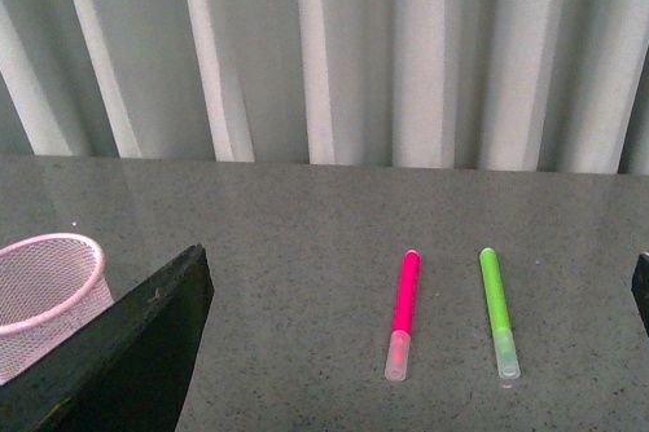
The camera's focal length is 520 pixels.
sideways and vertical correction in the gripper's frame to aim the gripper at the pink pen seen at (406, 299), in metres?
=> Shift 0.021 m right and 0.263 m down.
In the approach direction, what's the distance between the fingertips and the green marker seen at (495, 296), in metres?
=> 0.243 m ahead.
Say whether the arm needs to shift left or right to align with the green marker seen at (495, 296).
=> Right!
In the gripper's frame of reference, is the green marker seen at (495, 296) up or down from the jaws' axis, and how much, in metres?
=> It's 0.263 m down.
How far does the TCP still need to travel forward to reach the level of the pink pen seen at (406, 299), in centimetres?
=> Close to 24.0 cm.
